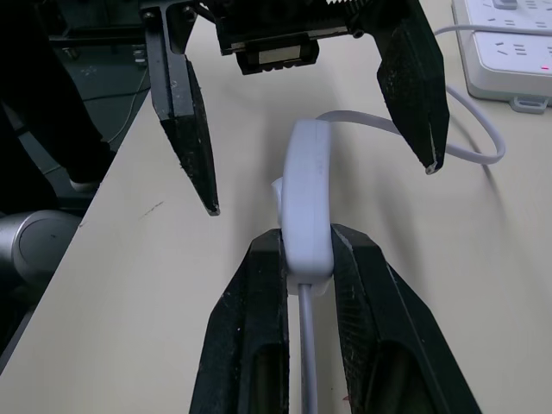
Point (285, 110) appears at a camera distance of 27.2 cm.
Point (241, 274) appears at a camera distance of 7.3 cm.
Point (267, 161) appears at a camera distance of 24.0 cm.
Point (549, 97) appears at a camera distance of 26.9 cm.
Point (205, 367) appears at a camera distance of 5.7 cm.
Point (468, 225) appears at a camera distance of 20.7 cm.
